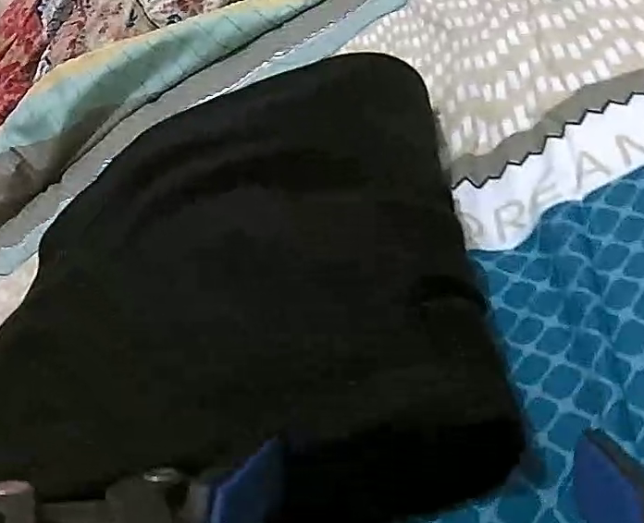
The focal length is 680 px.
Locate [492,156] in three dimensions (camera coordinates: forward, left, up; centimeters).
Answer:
(26.7, -6.7, 4.2)

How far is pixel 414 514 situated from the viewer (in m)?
0.167

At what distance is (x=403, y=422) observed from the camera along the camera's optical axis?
0.141m

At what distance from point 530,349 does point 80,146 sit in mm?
768

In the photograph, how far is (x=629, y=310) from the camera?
0.562 ft

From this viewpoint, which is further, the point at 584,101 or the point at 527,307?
the point at 584,101

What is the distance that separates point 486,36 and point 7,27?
105.9 centimetres

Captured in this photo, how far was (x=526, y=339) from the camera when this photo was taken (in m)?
0.192

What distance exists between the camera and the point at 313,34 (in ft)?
1.999

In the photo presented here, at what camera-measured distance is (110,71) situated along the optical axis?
0.775m

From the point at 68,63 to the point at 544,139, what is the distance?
2.459ft

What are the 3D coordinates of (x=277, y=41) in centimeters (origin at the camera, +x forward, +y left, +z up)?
(66.2, 4.8, 21.8)

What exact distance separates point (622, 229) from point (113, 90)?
28.04 inches

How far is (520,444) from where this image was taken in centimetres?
15.8

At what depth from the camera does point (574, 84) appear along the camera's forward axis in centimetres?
25.9
